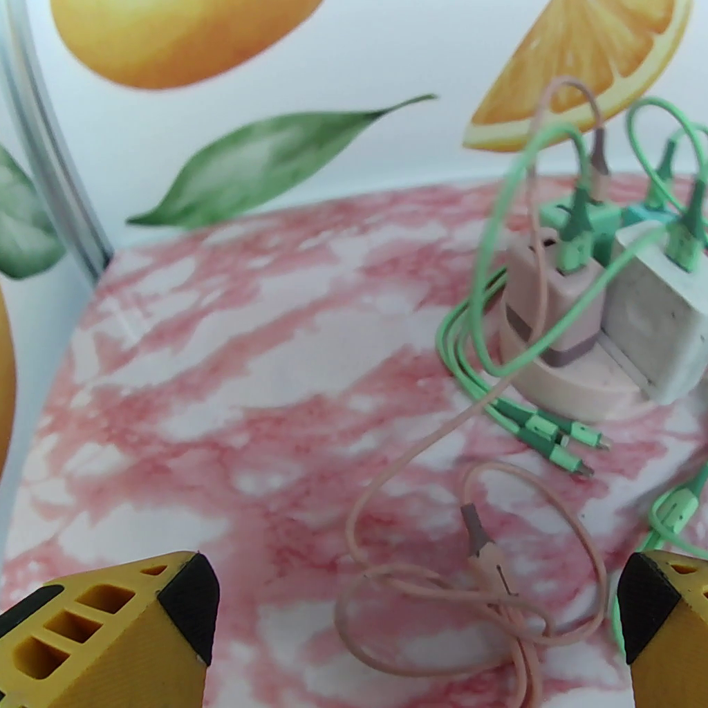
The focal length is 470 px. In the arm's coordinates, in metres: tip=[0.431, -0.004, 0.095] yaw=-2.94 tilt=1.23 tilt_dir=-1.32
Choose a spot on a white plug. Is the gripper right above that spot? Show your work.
White plug: at (665, 321)
Where the gripper would land: (422, 632)
Offset right in the image ≈ 0.101 m
Offset up in the image ≈ 0.084 m
Image right, in the arm's axes = (cos(yaw), sin(yaw)) = (cos(-2.94), sin(-2.94)) = (-0.980, -0.200)
Image up, in the arm's axes = (-sin(yaw), cos(yaw)) = (0.200, -0.980)
Move = offset right × image right + offset up × image up = 0.101 × (-0.980, -0.200) + 0.084 × (0.200, -0.980) = (-0.082, -0.103) m
Goal = tip + move = (0.431, -0.004) + (-0.082, -0.103) = (0.349, -0.107) m
Distance to move = √((-0.082)² + (-0.103)²) = 0.132 m
Lined up (within 0.02 m)? 0.132 ≥ 0.02, so no
